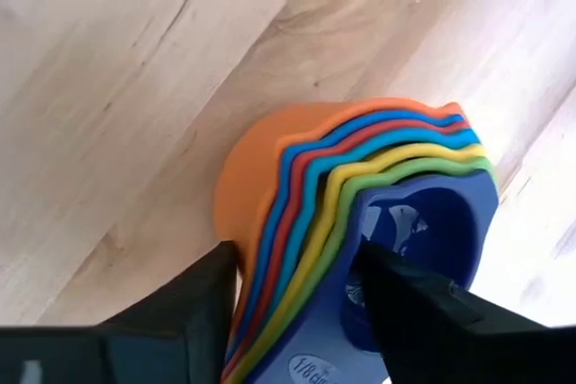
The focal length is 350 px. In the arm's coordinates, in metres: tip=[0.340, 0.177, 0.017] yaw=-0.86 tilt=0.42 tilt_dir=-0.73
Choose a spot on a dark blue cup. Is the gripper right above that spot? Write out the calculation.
Dark blue cup: pixel (431, 230)
Spot straight below the gripper: (301, 253)
Offset right in the image: about 0.033 m
Offset up in the image: about 0.010 m
Image right, in the arm's axes = (cos(yaw), sin(yaw)) = (cos(-0.86), sin(-0.86)) = (0.652, -0.758)
Image up, in the arm's axes = (-sin(yaw), cos(yaw)) = (0.758, 0.652)
Move = offset right * image right + offset up * image up = 0.033 * (0.652, -0.758) + 0.010 * (0.758, 0.652) = (0.029, -0.018) m
New position = tip + move = (0.340, 0.177) + (0.029, -0.018) = (0.369, 0.159) m
Length of the move = sqrt(0.029^2 + (-0.018)^2) = 0.034 m
Lined up (within 0.02 m)? 0.034 >= 0.02, so no
